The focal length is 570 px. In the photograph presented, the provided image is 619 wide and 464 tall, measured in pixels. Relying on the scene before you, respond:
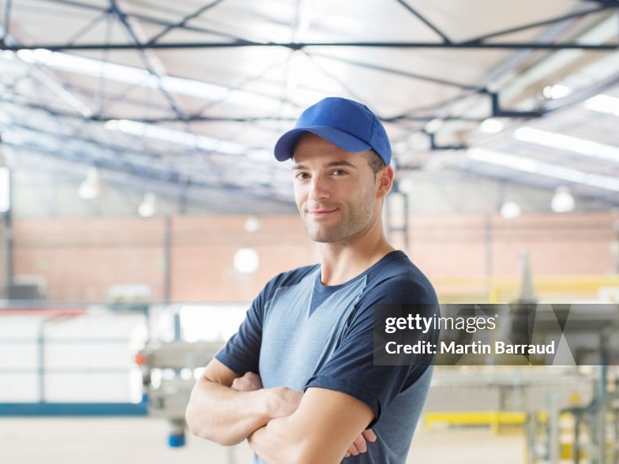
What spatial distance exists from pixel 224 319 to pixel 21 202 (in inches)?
404

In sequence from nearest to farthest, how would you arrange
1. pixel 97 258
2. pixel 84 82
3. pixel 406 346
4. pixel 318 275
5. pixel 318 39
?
pixel 406 346
pixel 318 275
pixel 318 39
pixel 84 82
pixel 97 258

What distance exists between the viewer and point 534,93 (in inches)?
228

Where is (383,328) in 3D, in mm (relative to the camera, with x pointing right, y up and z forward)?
(141, -186, 1102)

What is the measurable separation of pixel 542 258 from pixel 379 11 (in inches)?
635

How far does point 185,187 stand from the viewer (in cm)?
1786

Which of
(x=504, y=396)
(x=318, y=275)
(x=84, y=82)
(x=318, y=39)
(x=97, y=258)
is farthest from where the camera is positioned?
(x=97, y=258)

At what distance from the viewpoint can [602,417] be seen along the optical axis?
4.37 metres

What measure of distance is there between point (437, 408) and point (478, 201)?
49.6 ft

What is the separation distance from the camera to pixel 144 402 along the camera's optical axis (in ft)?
20.4

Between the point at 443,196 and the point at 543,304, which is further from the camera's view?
the point at 443,196

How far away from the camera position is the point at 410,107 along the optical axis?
24.6 ft

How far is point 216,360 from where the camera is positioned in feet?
5.02

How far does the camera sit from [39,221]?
18212mm

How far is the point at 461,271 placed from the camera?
18.8 meters

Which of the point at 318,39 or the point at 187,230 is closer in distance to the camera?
the point at 318,39

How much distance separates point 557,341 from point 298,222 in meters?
16.3

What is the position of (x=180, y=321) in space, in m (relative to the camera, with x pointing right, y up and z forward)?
(-1.52, -1.06, 6.70)

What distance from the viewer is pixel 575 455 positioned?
468cm

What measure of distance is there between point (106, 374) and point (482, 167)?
488 inches

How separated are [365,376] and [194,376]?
358 centimetres

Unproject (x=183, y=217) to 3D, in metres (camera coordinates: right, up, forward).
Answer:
(-4.14, 0.48, 18.79)

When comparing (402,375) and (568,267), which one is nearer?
(402,375)
